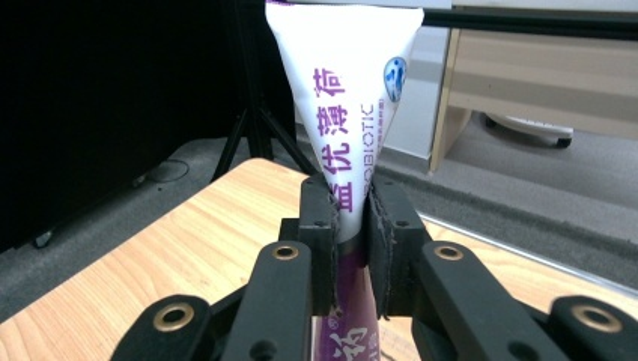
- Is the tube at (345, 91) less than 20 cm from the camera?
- Yes
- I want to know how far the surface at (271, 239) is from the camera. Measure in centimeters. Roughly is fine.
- 38 cm
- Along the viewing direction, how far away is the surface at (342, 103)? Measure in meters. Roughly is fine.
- 0.08 m
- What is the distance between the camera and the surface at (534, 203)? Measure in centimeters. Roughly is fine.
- 125 cm
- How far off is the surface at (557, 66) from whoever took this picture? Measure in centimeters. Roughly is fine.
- 101 cm
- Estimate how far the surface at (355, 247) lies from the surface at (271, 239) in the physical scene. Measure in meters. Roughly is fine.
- 0.30 m
